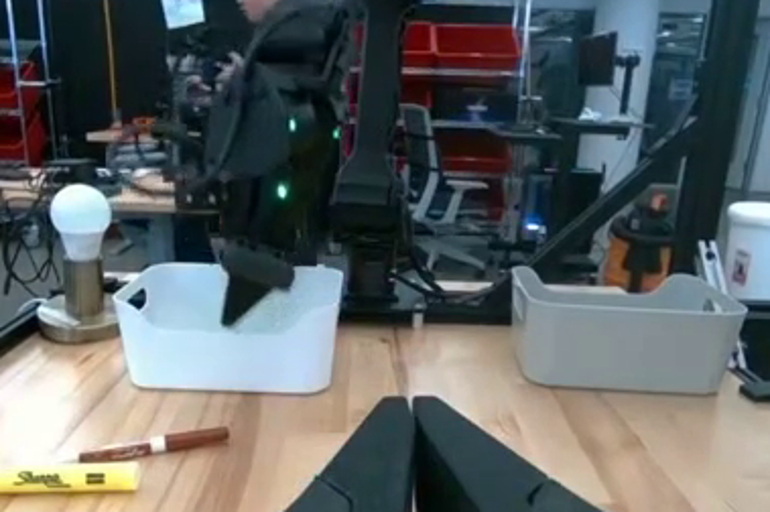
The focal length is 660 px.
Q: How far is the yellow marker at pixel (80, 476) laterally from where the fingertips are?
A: 19.2 cm to the left.
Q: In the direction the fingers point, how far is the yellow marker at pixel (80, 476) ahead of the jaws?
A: Approx. 27.3 cm.
